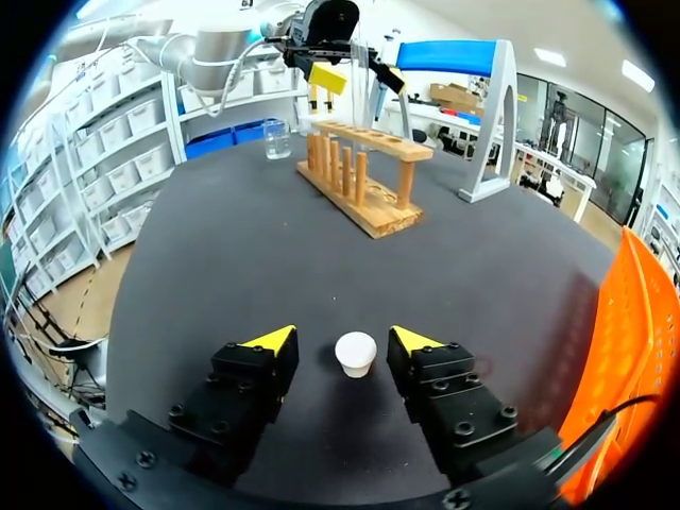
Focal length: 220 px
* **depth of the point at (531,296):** 0.15 m.
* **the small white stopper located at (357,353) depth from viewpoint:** 0.11 m.
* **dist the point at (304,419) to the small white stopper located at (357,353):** 0.05 m.
